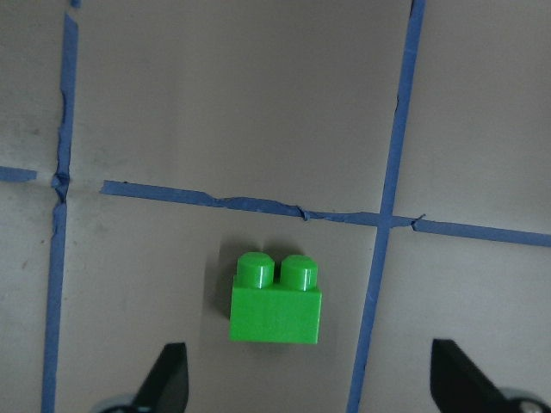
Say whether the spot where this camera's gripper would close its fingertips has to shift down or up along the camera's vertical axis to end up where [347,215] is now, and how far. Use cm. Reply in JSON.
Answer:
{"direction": "up", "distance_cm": 5.1}

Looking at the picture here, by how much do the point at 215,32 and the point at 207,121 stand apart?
6.2 cm

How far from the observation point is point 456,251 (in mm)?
315

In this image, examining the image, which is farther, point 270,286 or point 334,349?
point 334,349

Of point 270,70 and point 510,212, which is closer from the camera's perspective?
point 270,70

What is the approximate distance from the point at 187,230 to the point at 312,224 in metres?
0.095

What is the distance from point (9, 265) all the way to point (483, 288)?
0.366 m

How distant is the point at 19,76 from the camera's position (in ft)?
0.897

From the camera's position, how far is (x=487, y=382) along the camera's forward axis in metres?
0.114

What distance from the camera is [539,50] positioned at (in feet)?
0.970

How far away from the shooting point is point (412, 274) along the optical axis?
316 mm

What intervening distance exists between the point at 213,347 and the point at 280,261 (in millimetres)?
87

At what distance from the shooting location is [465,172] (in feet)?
1.004

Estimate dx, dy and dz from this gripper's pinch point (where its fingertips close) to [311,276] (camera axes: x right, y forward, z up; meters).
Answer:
(0.011, 0.122, 0.009)

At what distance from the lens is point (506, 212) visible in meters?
0.313

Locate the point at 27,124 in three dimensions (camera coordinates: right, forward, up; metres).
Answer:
(-0.178, 0.279, 0.056)

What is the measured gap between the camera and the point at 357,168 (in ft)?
0.983

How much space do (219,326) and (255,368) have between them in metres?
0.046

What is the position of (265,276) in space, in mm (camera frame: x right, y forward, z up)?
(-11, 279, -51)

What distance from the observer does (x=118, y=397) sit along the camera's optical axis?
1.030 feet

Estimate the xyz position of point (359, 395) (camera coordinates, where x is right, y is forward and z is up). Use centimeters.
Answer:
(6.5, 32.9, -15.9)

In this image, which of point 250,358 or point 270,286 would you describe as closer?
point 270,286

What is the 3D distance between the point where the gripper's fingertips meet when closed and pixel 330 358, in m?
0.177

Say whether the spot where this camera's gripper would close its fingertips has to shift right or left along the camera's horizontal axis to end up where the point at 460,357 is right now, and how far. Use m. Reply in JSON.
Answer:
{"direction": "right", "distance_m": 0.047}

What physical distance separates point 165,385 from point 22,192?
235 mm
